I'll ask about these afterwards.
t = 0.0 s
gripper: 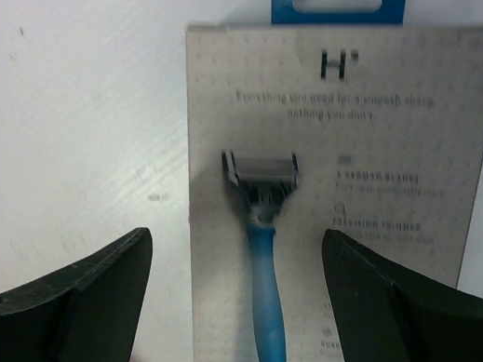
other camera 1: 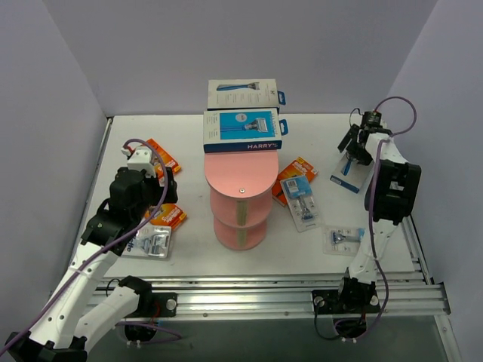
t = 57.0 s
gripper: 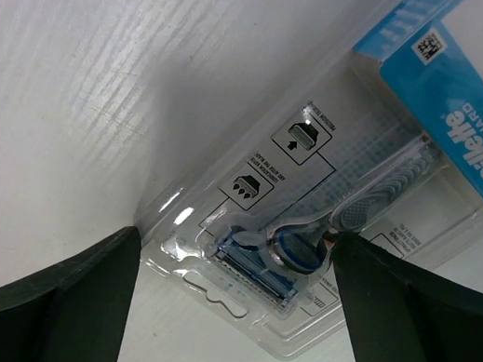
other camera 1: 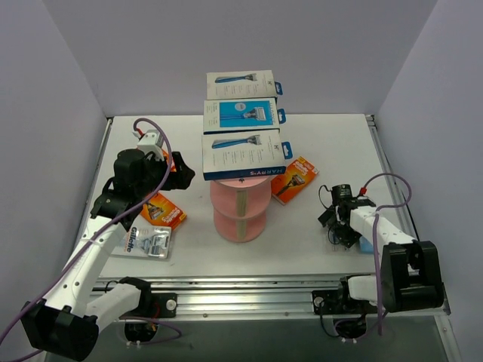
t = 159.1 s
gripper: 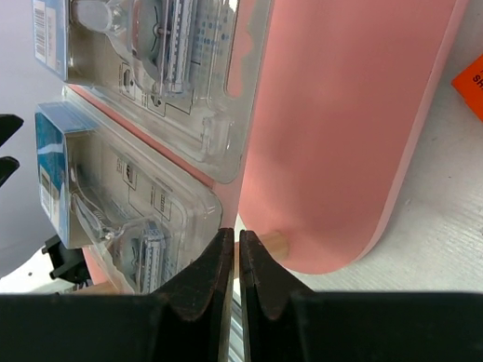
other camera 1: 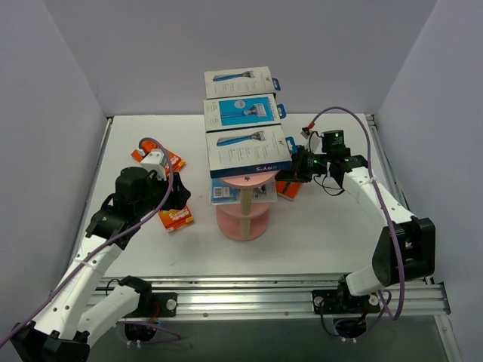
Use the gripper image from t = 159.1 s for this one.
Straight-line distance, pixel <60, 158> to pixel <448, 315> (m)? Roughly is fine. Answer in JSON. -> {"value_m": 0.24}
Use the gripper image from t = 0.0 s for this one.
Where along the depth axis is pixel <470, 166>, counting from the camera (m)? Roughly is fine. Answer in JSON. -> {"value_m": 0.13}
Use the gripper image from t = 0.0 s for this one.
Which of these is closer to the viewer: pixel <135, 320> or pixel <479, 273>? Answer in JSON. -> {"value": "pixel <135, 320>"}
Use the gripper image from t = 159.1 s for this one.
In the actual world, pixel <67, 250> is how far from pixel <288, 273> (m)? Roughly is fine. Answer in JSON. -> {"value_m": 0.54}
